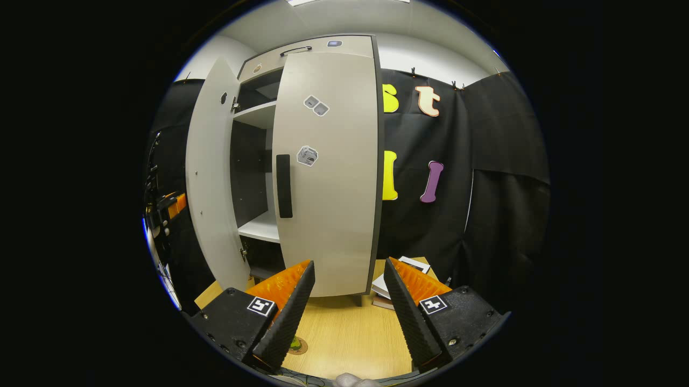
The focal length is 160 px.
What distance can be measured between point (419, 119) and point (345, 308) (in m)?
1.185

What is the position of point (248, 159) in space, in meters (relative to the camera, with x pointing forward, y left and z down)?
(0.535, 0.381, -0.210)

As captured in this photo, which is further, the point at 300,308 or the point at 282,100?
the point at 282,100

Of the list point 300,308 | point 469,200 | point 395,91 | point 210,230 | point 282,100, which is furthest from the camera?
point 469,200

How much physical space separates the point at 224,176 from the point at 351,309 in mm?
709

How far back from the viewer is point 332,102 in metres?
0.307

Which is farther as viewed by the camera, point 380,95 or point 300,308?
point 380,95

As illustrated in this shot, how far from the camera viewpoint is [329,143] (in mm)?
341

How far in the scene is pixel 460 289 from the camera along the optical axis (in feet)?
0.223

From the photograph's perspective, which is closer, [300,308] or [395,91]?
[300,308]

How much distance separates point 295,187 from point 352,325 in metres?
0.540

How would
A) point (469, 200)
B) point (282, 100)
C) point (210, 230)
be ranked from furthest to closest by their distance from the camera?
1. point (469, 200)
2. point (210, 230)
3. point (282, 100)

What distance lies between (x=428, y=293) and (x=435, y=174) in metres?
1.001

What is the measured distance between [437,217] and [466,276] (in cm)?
63.0

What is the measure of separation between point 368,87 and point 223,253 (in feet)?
2.360

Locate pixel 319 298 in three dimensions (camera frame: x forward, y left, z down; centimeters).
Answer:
(56.1, 10.5, 42.9)

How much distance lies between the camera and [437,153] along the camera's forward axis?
2.772ft

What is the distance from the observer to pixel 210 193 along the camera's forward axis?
0.357 metres

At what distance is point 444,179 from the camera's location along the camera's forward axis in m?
0.892

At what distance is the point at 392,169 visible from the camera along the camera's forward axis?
2.881 ft

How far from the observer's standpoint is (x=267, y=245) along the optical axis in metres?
0.685

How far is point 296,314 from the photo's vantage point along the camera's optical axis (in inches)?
3.22

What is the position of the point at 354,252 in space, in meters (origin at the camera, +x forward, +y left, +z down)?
(0.426, -0.026, 0.143)
